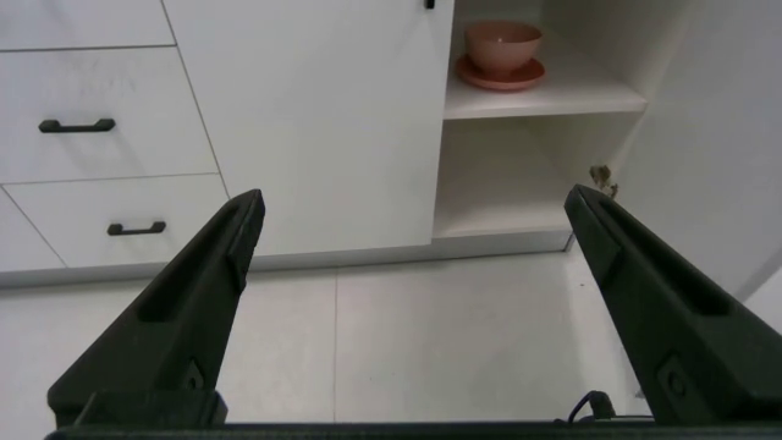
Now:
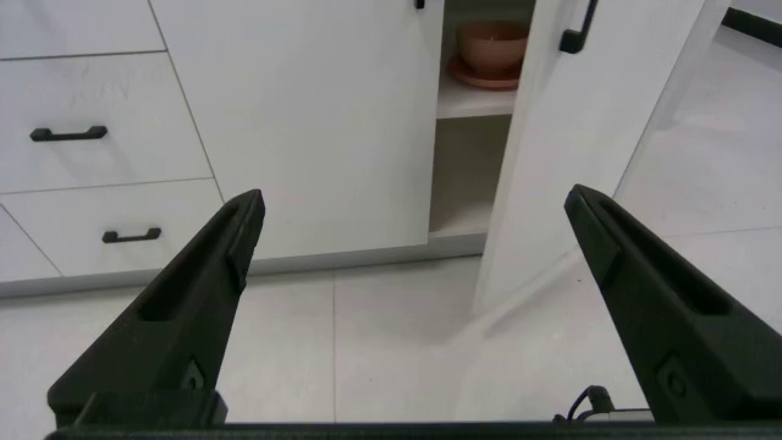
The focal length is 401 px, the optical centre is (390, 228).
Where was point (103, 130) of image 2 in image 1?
[111, 123]
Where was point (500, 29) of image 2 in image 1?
[507, 32]
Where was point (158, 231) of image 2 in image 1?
[162, 225]
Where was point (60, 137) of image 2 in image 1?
[68, 129]
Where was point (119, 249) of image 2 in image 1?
[123, 242]
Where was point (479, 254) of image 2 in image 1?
[483, 256]
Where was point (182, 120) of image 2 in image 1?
[189, 115]
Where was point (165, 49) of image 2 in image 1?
[174, 44]
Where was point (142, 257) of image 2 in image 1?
[146, 250]
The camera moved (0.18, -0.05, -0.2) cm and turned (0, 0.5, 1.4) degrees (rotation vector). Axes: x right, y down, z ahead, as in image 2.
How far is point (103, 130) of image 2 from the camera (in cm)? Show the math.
Match in image 1: (111, 123)
Lens distortion: small
Corrected for the turn = (111, 123) rotated by (0, -0.5, -1.4) degrees = (103, 129)
Parallax in y = 129 − 130 = -1 px, too small to triangulate
Depth ≈ 60.4 cm
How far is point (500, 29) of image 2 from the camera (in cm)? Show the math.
Match in image 1: (507, 32)
Lens distortion: small
Corrected for the turn = (507, 32) rotated by (0, -0.5, -1.4) degrees = (498, 30)
Parallax in x = 498 − 500 = -2 px, too small to triangulate
Depth ≈ 77.6 cm
